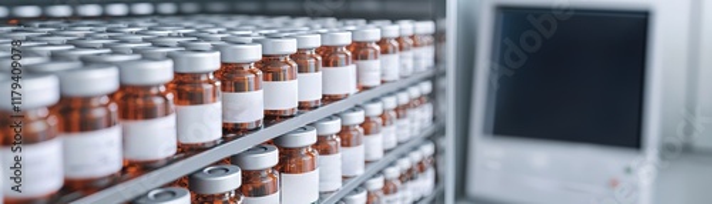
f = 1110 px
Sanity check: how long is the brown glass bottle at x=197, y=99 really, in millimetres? around 41 millimeters
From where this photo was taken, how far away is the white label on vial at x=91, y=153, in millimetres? around 402 millimeters
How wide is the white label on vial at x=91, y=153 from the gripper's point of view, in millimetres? around 21 millimeters
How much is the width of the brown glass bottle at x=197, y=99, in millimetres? around 20 millimeters
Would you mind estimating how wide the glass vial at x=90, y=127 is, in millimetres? around 22 millimeters
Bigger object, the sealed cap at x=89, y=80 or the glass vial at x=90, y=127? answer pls the glass vial
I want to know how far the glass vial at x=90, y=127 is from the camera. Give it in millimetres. around 402 millimeters
